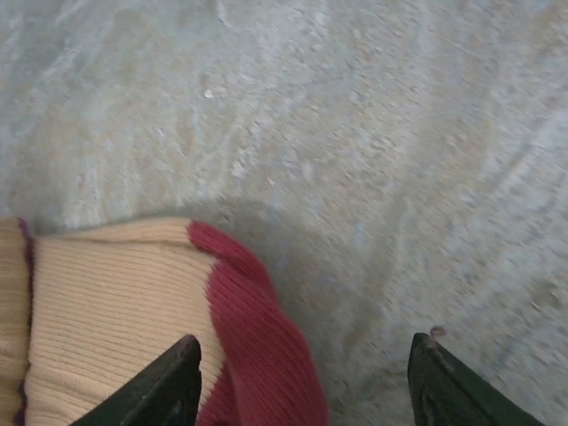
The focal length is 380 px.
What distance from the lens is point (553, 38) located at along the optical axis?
9.2 centimetres

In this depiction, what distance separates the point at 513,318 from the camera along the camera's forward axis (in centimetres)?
8.9

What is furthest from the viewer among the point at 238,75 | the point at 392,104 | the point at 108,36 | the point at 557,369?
the point at 108,36

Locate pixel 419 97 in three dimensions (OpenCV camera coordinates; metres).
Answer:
(0.037, -0.032, 0.103)

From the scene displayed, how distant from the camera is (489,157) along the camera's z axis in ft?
0.310

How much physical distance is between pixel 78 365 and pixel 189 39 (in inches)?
4.55

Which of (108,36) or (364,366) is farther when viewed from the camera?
(108,36)

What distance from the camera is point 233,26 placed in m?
0.129

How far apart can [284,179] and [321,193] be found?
0.013 m

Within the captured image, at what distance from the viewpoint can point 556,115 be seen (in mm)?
90

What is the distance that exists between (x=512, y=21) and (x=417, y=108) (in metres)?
0.032

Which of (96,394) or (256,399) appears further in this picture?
(96,394)

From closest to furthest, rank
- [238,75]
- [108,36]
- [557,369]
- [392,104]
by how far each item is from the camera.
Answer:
[557,369] → [392,104] → [238,75] → [108,36]

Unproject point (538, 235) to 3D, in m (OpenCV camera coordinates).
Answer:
(0.062, 0.005, 0.089)

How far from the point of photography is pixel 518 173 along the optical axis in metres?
0.092

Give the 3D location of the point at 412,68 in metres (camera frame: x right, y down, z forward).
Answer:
(0.036, -0.040, 0.104)

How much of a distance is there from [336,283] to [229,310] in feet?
0.100

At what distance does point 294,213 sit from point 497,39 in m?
0.072

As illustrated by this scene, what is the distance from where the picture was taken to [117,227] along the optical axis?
131 mm

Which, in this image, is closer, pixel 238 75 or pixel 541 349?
pixel 541 349

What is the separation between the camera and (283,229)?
0.114 meters

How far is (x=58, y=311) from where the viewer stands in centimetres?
12.8

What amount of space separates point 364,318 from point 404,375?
1.8cm
